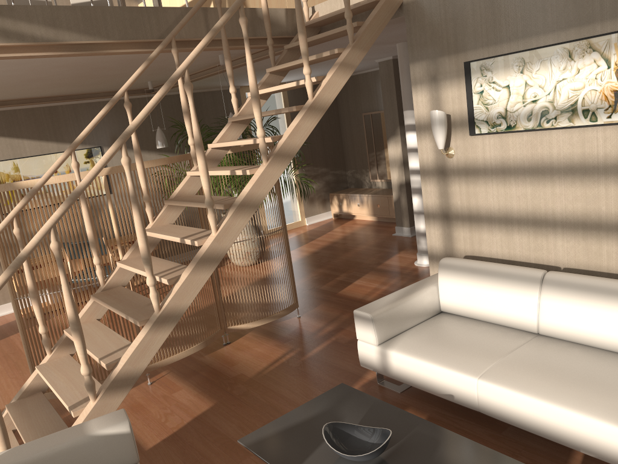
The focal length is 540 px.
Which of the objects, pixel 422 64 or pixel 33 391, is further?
pixel 422 64

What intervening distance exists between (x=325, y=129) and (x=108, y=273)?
20.2 ft

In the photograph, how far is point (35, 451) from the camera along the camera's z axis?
226 cm

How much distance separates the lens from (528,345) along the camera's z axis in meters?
2.94

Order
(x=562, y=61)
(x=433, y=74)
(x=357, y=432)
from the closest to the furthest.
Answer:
(x=357, y=432)
(x=562, y=61)
(x=433, y=74)

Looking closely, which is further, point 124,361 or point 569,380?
point 124,361

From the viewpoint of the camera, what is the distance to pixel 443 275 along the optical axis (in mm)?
3562

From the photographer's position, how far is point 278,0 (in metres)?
5.65

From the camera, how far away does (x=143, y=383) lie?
4064mm

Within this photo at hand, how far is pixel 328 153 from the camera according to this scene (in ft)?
30.9

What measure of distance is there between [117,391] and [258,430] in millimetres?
760

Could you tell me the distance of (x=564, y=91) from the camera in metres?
3.11

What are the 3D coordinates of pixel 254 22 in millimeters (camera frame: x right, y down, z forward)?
(-442, -1691, 4328)

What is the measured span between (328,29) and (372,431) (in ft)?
11.0

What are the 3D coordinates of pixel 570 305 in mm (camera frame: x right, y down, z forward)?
(1413, 397, 2897)

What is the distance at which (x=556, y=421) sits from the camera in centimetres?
240

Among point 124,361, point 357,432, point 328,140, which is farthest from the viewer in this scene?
point 328,140

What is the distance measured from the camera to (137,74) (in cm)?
365

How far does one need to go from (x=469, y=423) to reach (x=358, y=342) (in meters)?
0.81

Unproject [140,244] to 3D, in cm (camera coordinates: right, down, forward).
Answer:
(-88, 6, 280)

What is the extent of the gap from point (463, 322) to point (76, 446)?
2.27m

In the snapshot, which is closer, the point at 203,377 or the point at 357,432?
the point at 357,432

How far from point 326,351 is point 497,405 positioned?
1725 millimetres
